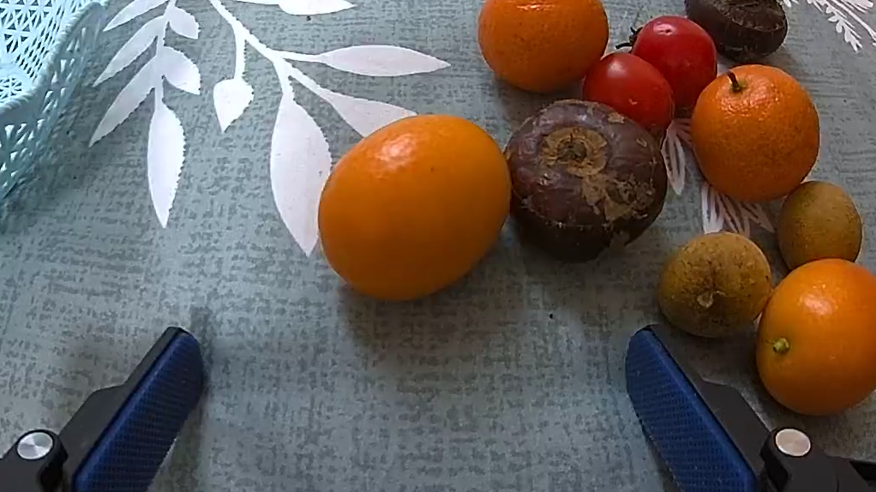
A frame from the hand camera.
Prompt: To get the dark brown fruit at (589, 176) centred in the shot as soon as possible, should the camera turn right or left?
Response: right

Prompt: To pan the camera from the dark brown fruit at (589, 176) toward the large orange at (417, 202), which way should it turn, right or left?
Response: left

